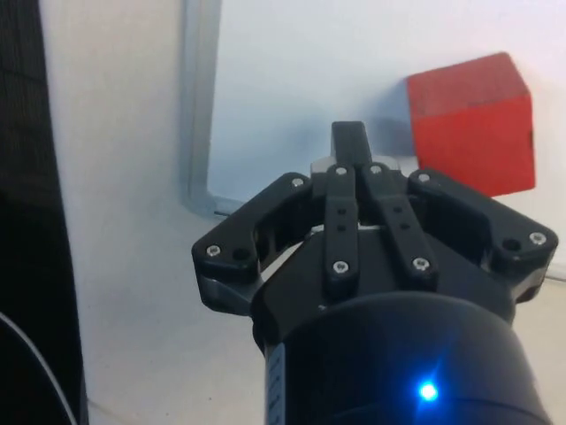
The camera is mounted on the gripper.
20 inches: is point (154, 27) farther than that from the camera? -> No.
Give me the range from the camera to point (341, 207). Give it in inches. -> ~7 inches.
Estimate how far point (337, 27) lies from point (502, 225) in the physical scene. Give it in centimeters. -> ~15 centimeters.
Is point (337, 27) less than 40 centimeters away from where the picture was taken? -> Yes.
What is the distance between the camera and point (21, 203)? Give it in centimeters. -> ~141 centimeters.
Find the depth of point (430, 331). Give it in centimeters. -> ~11 centimeters.
